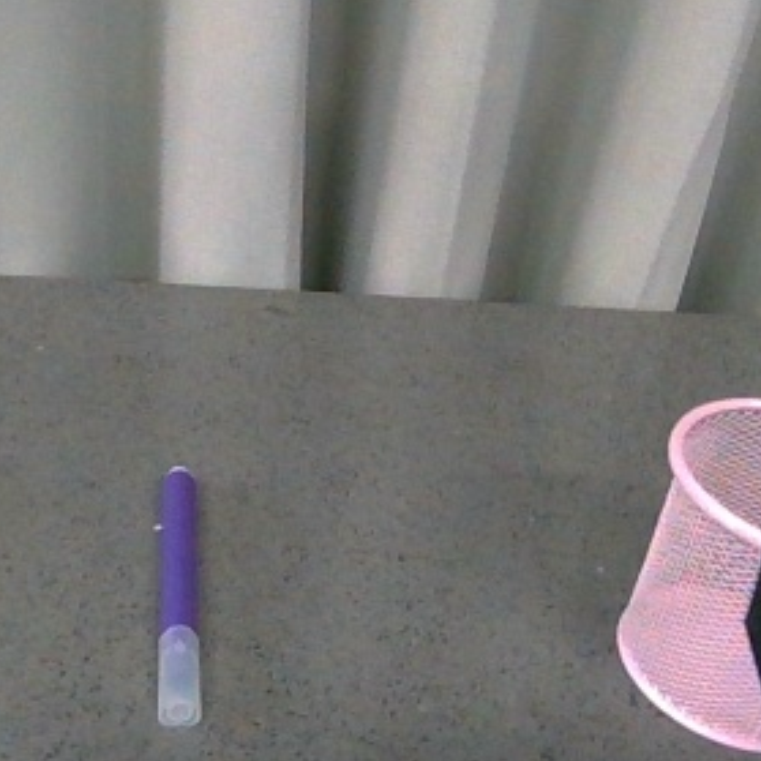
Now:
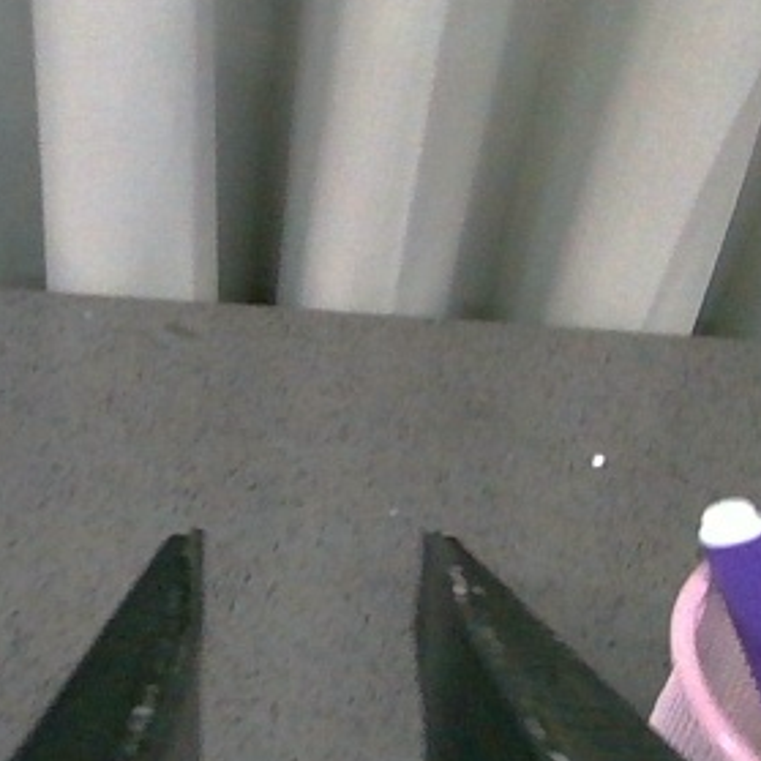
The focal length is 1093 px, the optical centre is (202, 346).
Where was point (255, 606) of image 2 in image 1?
[363, 493]
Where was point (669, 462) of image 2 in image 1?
[662, 399]
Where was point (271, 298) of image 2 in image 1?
[340, 290]
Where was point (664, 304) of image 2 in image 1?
[653, 287]
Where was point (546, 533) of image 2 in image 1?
[572, 446]
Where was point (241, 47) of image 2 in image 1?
[324, 89]
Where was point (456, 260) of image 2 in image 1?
[489, 254]
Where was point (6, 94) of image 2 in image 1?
[139, 126]
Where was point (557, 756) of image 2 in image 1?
on the gripper
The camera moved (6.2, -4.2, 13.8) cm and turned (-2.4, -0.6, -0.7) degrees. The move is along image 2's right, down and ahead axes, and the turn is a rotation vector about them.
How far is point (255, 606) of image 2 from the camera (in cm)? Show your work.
In image 1: (363, 493)
Lens distortion: small
Corrected for the turn = (363, 493) rotated by (2.4, 0.6, 0.7) degrees = (372, 449)
Shift in y = 449 - 606 = -157 px
Pixels from centre = 449 - 346 = 103 px
Depth = (focal length × move down - pixels from centre × move ahead) / shift = (1093 × (-4.2) - 103 × 13.8) / (-157) = (-4590.6 - 1421.4) / (-157) = -6012 / (-157) = 38.3 cm
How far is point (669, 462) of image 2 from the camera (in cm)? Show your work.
In image 1: (662, 399)
Lens distortion: small
Corrected for the turn = (662, 399) rotated by (2.4, 0.6, 0.7) degrees = (675, 359)
Shift in y = 359 - 462 = -103 px
Pixels from centre = 359 - 346 = 13 px
Depth = (focal length × move down - pixels from centre × move ahead) / shift = (1093 × (-4.2) - 13 × 13.8) / (-103) = (-4590.6 - 179.4) / (-103) = -4770 / (-103) = 46.3 cm
